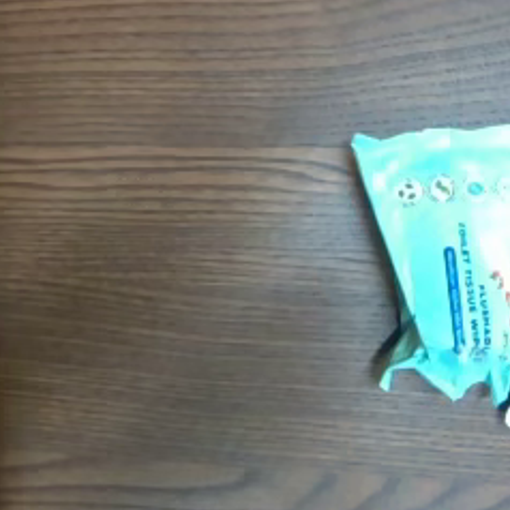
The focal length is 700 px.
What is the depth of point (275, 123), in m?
0.36
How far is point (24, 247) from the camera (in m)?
0.38
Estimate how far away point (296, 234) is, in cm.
35.3
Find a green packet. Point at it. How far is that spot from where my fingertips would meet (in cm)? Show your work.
Where the fingertips would meet: at (171, 461), depth ≈ 9.5 cm
Green packet: at (444, 176), depth ≈ 31.5 cm
Forward = object depth − fingertip depth = 31.5 − 9.5 = 22.0 cm
Right of the fingertips ≈ 12.2 cm
Down from the fingertips ≈ -5.1 cm
Distance = √(forward² + right² + down²) = √(22.0² + 12.2² + (-5.1)²) = 25.7 cm
